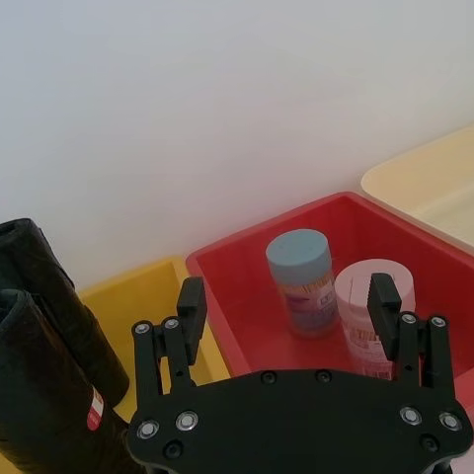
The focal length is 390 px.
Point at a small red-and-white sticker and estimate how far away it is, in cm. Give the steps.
Pixel: (94, 405)
Endpoints: (91, 429), (100, 394)
Size in the image = √((100 − 91)² + (429 − 394)²) = 36 px
Physical size ≈ 1.8 cm
Distance = focal length × physical size / size in the image = 390 × 1.8 / 36 = 19.5 cm
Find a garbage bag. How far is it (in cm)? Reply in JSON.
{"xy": [44, 389], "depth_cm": 16.8}
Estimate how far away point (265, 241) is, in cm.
36.6
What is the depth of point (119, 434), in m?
0.21
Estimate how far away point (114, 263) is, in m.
0.35
